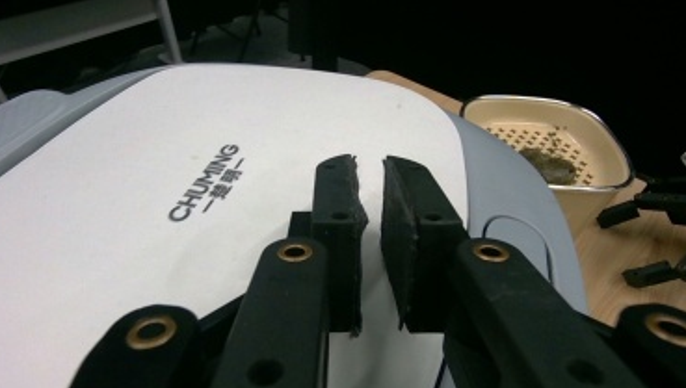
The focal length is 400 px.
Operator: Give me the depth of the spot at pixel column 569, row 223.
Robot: The spot at pixel column 569, row 223 appears at a camera distance of 350 mm.
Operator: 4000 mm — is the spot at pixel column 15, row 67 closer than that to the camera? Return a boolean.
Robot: true
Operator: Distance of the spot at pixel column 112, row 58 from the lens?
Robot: Looking through the camera, the spot at pixel column 112, row 58 is about 2021 mm away.
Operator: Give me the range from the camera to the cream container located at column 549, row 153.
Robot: The camera is separated from the cream container located at column 549, row 153 by 394 mm.
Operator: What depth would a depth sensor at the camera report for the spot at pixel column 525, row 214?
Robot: The camera is separated from the spot at pixel column 525, row 214 by 130 mm.
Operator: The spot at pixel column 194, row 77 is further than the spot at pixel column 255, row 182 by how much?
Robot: From the viewpoint, the spot at pixel column 194, row 77 is farther than the spot at pixel column 255, row 182 by approximately 57 mm.
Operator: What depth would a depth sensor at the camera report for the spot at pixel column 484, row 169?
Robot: Seen from the camera, the spot at pixel column 484, row 169 lies at a depth of 142 mm.
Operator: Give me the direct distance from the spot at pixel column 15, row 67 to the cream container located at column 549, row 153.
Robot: The estimated distance from the cream container located at column 549, row 153 to the spot at pixel column 15, row 67 is 2162 mm.
